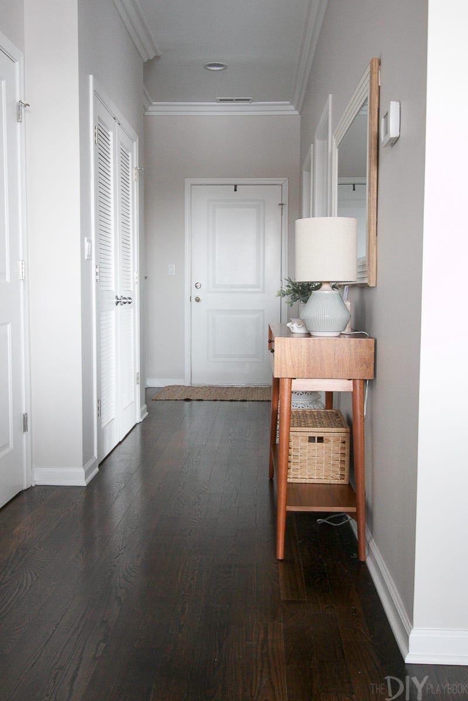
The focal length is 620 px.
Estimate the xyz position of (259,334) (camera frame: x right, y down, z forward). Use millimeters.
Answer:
(258, -163, 6328)

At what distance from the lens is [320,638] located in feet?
5.73

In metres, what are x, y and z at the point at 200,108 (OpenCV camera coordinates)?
(-0.33, -2.41, 6.21)

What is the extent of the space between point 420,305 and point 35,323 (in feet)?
6.92

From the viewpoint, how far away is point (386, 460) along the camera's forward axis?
81.4 inches

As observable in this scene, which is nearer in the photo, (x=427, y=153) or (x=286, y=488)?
(x=427, y=153)

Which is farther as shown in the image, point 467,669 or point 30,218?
point 30,218

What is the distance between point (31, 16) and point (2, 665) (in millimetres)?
2858

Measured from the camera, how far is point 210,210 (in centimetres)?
632

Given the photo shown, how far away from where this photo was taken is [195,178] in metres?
6.30

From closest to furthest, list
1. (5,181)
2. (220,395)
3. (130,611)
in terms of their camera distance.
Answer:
(130,611)
(5,181)
(220,395)

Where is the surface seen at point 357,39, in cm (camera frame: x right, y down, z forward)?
(54, -137, 274)

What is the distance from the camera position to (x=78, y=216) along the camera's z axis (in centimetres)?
307

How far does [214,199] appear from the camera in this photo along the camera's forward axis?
6316 millimetres

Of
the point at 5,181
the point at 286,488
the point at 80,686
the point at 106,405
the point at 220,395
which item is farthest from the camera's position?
the point at 220,395

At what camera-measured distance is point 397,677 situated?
61.5 inches

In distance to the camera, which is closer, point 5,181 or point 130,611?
point 130,611

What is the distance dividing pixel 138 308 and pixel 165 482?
178 centimetres

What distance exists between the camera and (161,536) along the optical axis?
2.48 meters

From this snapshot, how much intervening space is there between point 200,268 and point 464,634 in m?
5.05

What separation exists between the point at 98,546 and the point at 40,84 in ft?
7.20

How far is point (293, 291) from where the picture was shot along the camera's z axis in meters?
3.47

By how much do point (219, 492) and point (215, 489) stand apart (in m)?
0.05
